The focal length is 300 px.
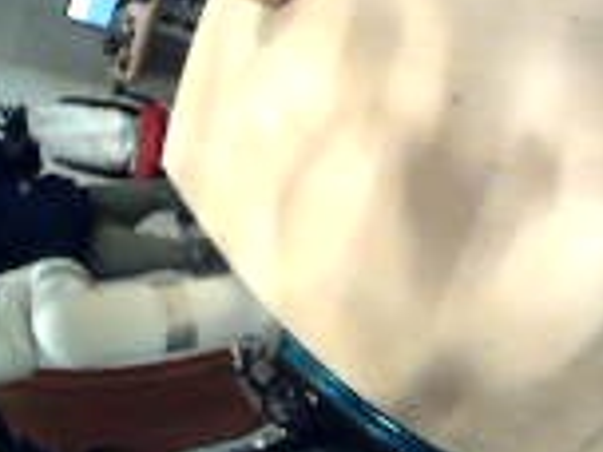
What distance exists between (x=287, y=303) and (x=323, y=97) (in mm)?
244

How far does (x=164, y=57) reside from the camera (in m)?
1.718

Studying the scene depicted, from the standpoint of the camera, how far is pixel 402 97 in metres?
0.231

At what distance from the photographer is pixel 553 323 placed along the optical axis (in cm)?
17.3

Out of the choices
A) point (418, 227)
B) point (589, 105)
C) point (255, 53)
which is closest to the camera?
point (589, 105)

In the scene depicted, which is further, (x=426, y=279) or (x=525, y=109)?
(x=426, y=279)

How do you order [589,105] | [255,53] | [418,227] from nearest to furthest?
[589,105] < [418,227] < [255,53]

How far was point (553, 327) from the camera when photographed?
0.569 feet

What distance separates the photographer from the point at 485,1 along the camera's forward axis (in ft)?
0.514

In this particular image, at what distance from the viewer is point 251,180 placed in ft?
1.354

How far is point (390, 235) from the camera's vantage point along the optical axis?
0.857 ft

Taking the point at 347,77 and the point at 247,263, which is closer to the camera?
the point at 347,77

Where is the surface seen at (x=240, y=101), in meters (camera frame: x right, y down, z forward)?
(-0.100, -0.181, 0.430)

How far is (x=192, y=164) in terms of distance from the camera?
22.27 inches

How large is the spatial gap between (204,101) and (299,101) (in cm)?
28.1

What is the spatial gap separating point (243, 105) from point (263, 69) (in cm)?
6.5

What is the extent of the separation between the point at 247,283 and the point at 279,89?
10.54 inches

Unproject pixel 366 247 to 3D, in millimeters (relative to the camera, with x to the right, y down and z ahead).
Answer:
(58, 22, 282)

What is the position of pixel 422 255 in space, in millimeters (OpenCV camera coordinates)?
(95, 29, 242)

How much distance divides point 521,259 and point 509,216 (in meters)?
0.033

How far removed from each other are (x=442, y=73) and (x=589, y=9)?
0.128m

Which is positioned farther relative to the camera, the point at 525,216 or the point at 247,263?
the point at 247,263

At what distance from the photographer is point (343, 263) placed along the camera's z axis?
30.6cm
